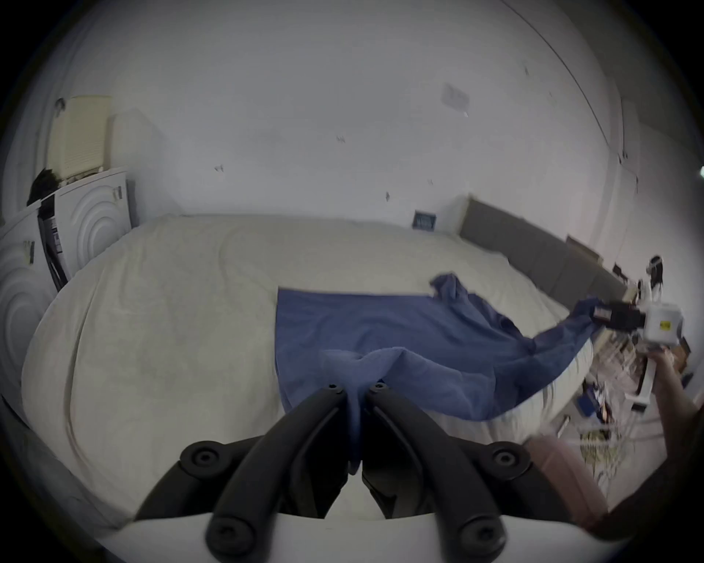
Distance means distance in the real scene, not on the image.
What is the Euclidean distance between the spot at <338, 204> and the spot at <231, 244>? 70.0 cm
Distance of the spot at <338, 204> from the lens? 115.1 cm
So is the spot at <362, 176> further from the camera than 200 cm, would you say? no
Which is nearer to us in this shot, the spot at <263, 198> or the spot at <410, 218>? the spot at <263, 198>
What's the range from the camera to the spot at <231, 244>? 62.4 cm
the depth at the spot at <222, 242>? 62.7 cm
How much distance separates the camera from the spot at <384, 234>? 99.8 cm
Work out how far the spot at <384, 234> is from the spot at <263, 198>. 68.8 cm
